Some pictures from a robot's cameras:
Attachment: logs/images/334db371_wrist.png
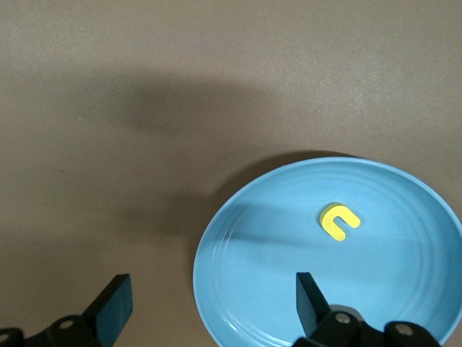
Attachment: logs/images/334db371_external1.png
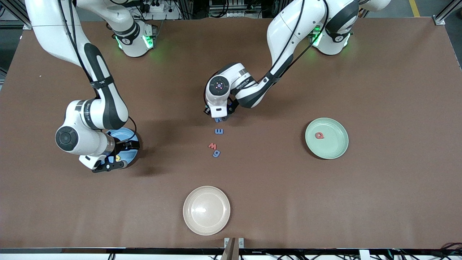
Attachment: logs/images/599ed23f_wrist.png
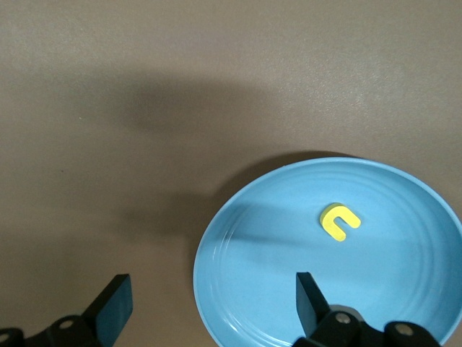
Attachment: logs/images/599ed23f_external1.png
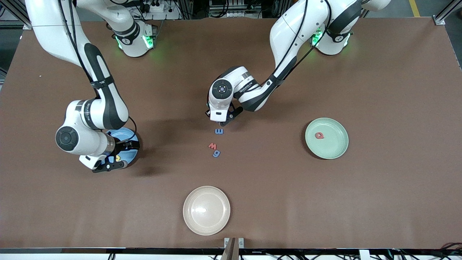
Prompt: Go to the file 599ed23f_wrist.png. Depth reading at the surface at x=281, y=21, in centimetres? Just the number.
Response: 18.1

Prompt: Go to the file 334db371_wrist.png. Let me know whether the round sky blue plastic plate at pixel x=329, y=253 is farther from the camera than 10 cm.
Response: Yes

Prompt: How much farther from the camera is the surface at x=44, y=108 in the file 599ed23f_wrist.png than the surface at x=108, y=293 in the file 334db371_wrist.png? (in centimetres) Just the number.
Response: 8.2

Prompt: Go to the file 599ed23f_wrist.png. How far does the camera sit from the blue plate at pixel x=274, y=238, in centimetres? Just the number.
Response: 21.8

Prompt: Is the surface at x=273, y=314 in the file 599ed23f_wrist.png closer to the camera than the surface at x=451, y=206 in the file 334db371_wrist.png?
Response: No

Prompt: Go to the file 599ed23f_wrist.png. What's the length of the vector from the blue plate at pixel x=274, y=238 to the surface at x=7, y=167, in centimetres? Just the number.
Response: 22.1

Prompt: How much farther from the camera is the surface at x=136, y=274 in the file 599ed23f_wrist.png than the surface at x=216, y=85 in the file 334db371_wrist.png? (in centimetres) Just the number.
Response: 4.6

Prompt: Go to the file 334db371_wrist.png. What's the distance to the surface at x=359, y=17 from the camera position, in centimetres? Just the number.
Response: 17.7

